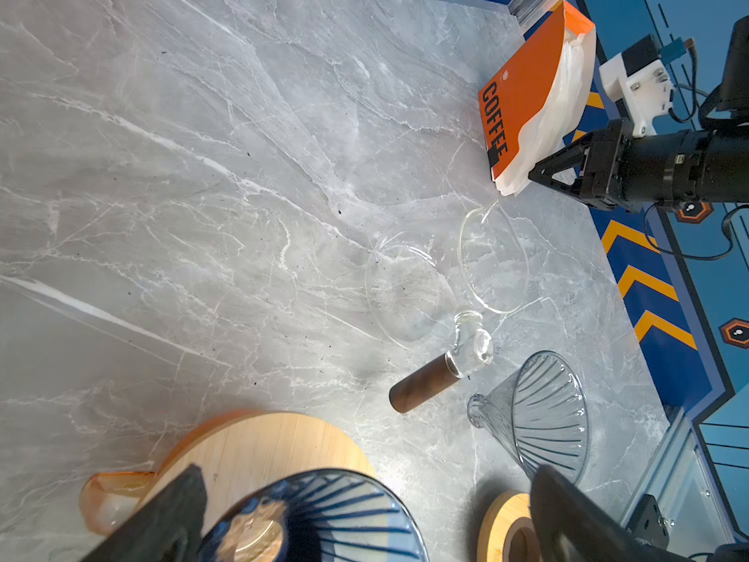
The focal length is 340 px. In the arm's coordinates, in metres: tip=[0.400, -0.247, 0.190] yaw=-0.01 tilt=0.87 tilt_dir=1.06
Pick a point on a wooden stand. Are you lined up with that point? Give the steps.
Wooden stand: pixel (256, 446)
Going straight down, the gripper lands at: (287, 450)
Offset right in the image ≈ -0.014 m
Offset up in the image ≈ 0.003 m
Image right, in the arm's axes = (cos(yaw), sin(yaw)) = (cos(-0.01), sin(-0.01)) = (1.000, -0.010)
Image up, in the arm's axes = (-sin(yaw), cos(yaw)) = (0.010, 1.000)
Move = offset right × image right + offset up × image up = -0.014 × (1.000, -0.010) + 0.003 × (0.010, 1.000) = (-0.014, 0.003) m
Target = tip + move = (0.400, -0.247) + (-0.014, 0.003) = (0.386, -0.244) m
Length of the move = √((-0.014)² + 0.003²) = 0.014 m
Lined up (within 0.02 m)? 0.014 < 0.02, so yes
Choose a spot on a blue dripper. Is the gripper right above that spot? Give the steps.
Blue dripper: pixel (318, 530)
Going straight down, the gripper lands at: (287, 450)
Offset right in the image ≈ 0.016 m
Offset up in the image ≈ -0.033 m
Image right, in the arm's axes = (cos(yaw), sin(yaw)) = (cos(-0.01), sin(-0.01)) = (1.000, -0.010)
Image up, in the arm's axes = (-sin(yaw), cos(yaw)) = (0.010, 1.000)
Move = offset right × image right + offset up × image up = 0.016 × (1.000, -0.010) + (-0.033) × (0.010, 1.000) = (0.016, -0.033) m
Target = tip + move = (0.400, -0.247) + (0.016, -0.033) = (0.416, -0.280) m
Length of the move = √(0.016² + (-0.033)²) = 0.037 m
Lined up (within 0.02 m)? 0.037 ≥ 0.02, so no
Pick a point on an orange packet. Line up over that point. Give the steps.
Orange packet: pixel (520, 104)
Going straight down, the gripper lands at: (287, 450)
Offset right in the image ≈ 0.275 m
Offset up in the image ≈ 0.336 m
Image right, in the arm's axes = (cos(yaw), sin(yaw)) = (cos(-0.01), sin(-0.01)) = (1.000, -0.010)
Image up, in the arm's axes = (-sin(yaw), cos(yaw)) = (0.010, 1.000)
Move = offset right × image right + offset up × image up = 0.275 × (1.000, -0.010) + 0.336 × (0.010, 1.000) = (0.278, 0.333) m
Target = tip + move = (0.400, -0.247) + (0.278, 0.333) = (0.678, 0.086) m
Length of the move = √(0.278² + 0.333²) = 0.434 m
Lined up to begin with (within 0.02 m)? 0.434 ≥ 0.02, so no
